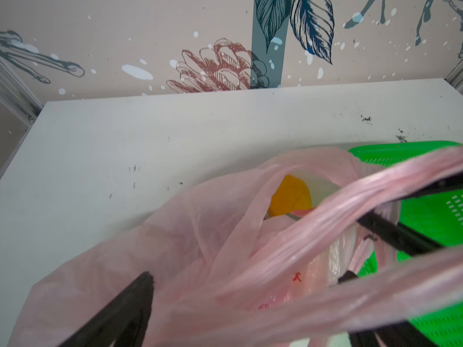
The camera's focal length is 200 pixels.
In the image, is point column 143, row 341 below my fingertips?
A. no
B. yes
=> B
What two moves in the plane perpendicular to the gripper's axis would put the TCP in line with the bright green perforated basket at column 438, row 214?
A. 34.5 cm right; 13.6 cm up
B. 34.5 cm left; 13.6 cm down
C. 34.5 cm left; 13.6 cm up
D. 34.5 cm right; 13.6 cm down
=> D
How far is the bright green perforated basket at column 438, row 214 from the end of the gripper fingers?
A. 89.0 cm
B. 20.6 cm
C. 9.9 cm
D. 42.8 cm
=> D
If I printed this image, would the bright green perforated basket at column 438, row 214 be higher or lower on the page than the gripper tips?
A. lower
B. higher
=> B
